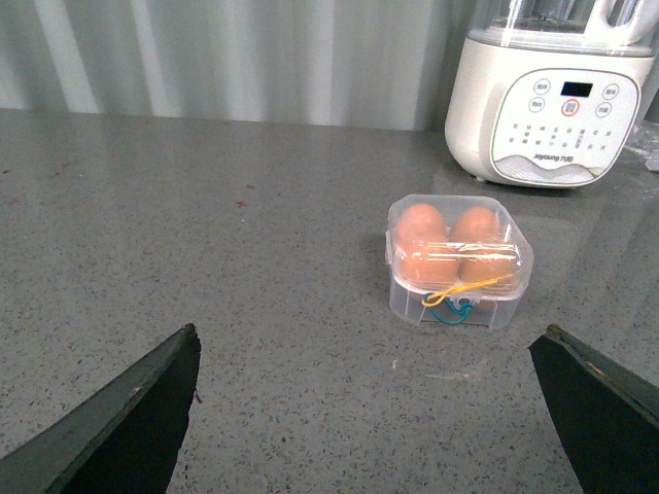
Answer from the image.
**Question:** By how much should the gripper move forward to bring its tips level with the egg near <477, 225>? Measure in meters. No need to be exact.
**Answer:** That'd be 0.22 meters.

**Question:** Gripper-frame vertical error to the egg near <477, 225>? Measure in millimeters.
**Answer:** The up/down offset of the egg near <477, 225> from the tool axis, in the tool frame, is 76 millimeters down.

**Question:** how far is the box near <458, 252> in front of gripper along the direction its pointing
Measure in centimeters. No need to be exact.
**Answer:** Still 17 centimeters.

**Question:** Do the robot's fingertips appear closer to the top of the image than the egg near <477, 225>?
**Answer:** No.

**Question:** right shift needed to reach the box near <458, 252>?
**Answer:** Yes

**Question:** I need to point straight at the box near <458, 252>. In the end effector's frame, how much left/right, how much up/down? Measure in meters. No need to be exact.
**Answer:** Move the gripper 0.08 meters to the right and 0.08 meters down.

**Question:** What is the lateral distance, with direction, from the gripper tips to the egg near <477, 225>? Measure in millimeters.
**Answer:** Maybe 111 millimeters to the right.

